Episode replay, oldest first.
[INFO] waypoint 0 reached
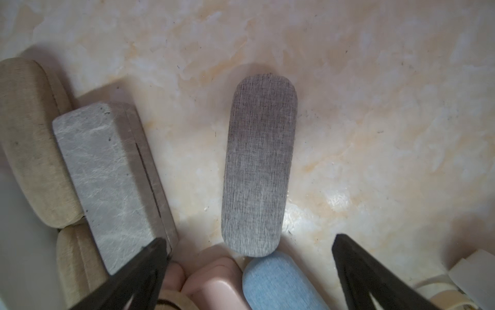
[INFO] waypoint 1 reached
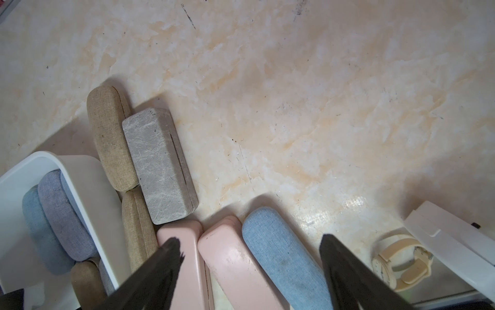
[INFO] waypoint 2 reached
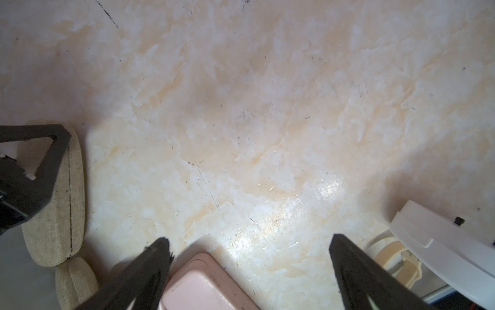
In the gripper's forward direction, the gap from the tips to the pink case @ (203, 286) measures 2.1 in.
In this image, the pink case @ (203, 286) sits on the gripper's left.
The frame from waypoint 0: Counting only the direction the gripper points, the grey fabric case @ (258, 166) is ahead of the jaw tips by 2.8 in.
